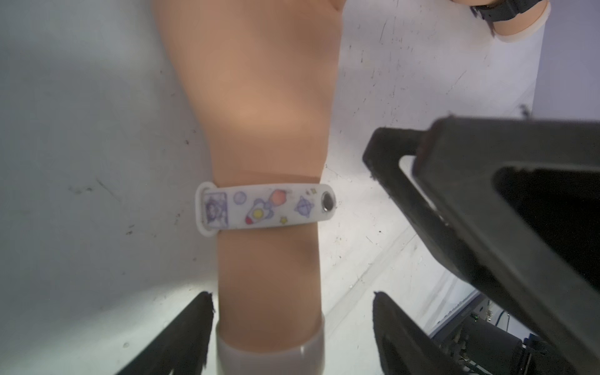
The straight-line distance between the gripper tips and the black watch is 33.9 cm.
